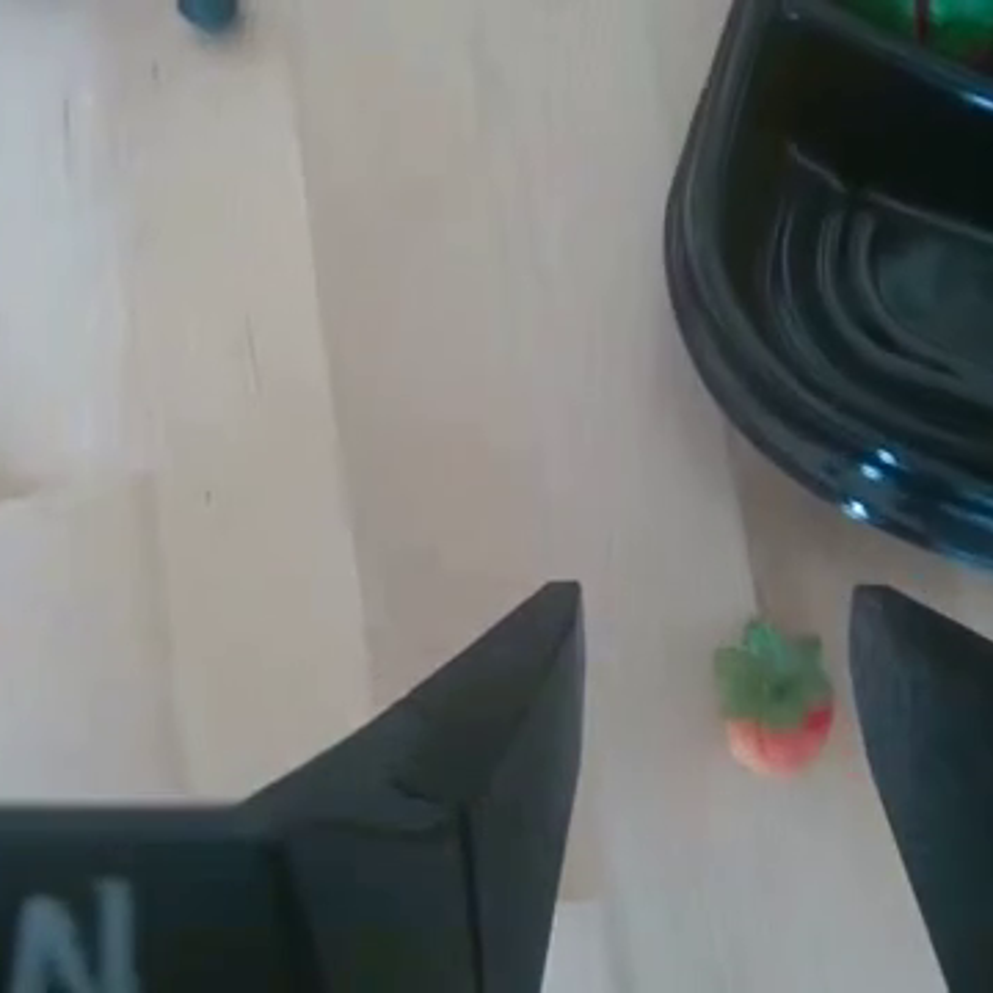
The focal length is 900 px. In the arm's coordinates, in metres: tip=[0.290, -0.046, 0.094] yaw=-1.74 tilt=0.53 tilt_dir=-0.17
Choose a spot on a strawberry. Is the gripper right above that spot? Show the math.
Strawberry: pixel (776, 690)
Spot straight below the gripper: (666, 652)
Gap right in the image ≈ 0.023 m
Gap up in the image ≈ -0.008 m
Image right, in the arm's axes = (cos(yaw), sin(yaw)) = (cos(-1.74), sin(-1.74)) = (-0.168, -0.986)
Image up, in the arm's axes = (-sin(yaw), cos(yaw)) = (0.986, -0.168)
Move = gap right × image right + gap up × image up = 0.023 × (-0.168, -0.986) + (-0.008) × (0.986, -0.168) = (-0.012, -0.021) m
Goal = tip + move = (0.290, -0.046) + (-0.012, -0.021) = (0.278, -0.067) m
Length of the move = √((-0.012)² + (-0.021)²) = 0.024 m
Lined up (within 0.02 m)? 0.024 ≥ 0.02, so no
